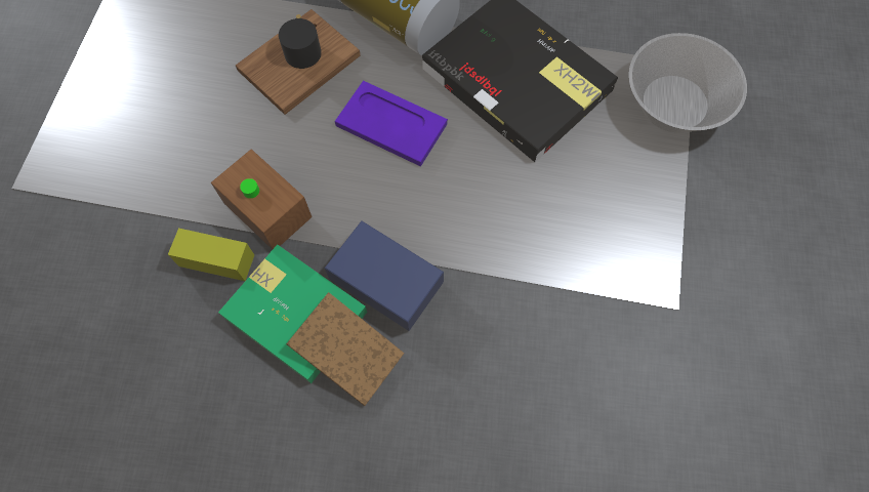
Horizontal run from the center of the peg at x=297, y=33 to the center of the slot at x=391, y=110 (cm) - 11.0 cm
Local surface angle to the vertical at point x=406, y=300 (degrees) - 90°
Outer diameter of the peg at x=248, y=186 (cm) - 1.4 cm
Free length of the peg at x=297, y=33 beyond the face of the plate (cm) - 2.9 cm
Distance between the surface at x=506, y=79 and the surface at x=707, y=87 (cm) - 19.2 cm
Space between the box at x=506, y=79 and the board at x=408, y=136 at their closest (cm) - 2.7 cm
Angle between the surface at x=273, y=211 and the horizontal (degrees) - 0°
